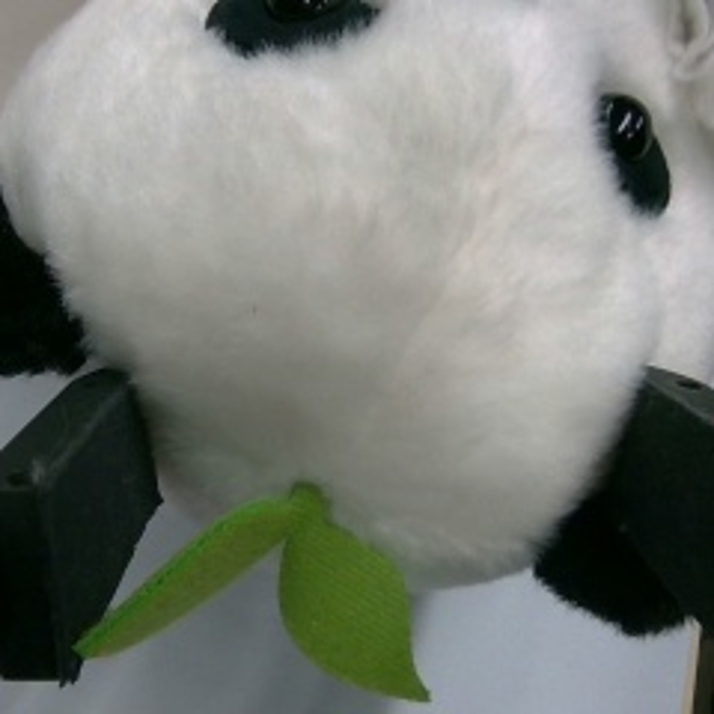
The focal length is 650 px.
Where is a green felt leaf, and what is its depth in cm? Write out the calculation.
Position in the image: (340, 587)
Edges: (284, 611), (404, 588)
Apparent size = √((404 - 284)² + (611 - 588)²) = 122 px
Real size ≈ 1.6 cm
Distance from the camera = focal length · real size / apparent size = 650 · 1.6 / 122 = 8.5 cm
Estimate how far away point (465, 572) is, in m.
0.083
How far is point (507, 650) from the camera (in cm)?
18.1
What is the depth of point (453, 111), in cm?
6.8
